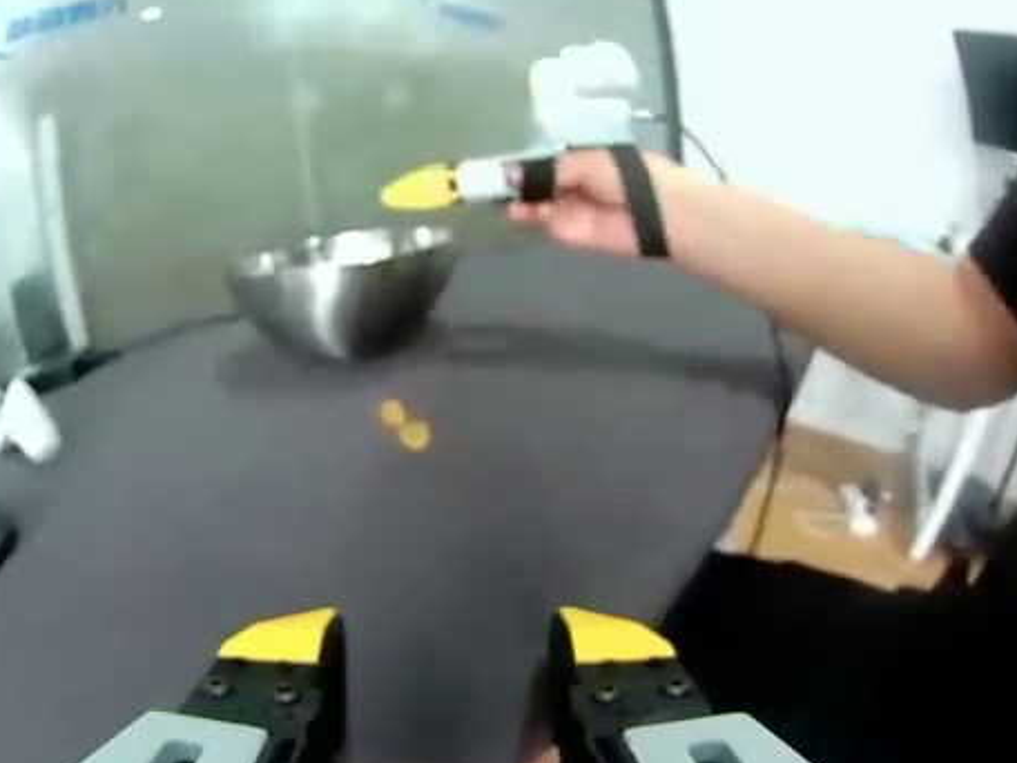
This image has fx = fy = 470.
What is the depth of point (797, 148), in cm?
104.5
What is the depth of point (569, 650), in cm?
8.8
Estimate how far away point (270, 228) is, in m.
0.718
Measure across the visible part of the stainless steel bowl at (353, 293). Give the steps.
Physical size ≈ 16.3 cm
Edge pixels: (235, 299), (443, 291)
Size in pixels = √((443 − 235)² + (299 − 291)²) = 208 px
